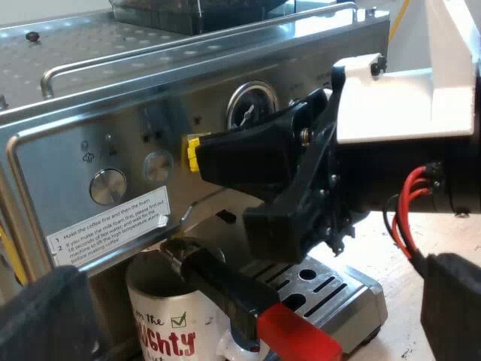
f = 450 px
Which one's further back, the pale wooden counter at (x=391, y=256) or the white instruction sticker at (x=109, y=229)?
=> The pale wooden counter
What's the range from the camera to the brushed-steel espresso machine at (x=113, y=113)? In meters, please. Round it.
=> Around 0.22 m
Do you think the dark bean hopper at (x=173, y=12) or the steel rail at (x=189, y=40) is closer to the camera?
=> The steel rail
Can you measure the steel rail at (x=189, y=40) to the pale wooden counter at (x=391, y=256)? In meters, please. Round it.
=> Around 0.44 m
